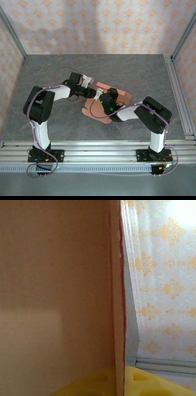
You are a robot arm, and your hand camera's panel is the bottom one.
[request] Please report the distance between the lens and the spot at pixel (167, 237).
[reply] approx. 45.1 cm
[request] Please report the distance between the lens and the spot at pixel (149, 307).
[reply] approx. 57.8 cm
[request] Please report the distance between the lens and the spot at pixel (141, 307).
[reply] approx. 58.5 cm
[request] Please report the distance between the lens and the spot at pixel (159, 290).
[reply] approx. 53.8 cm
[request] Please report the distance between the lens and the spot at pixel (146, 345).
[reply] approx. 67.1 cm
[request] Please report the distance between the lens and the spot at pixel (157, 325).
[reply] approx. 61.0 cm
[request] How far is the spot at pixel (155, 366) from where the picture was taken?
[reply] approx. 68.3 cm
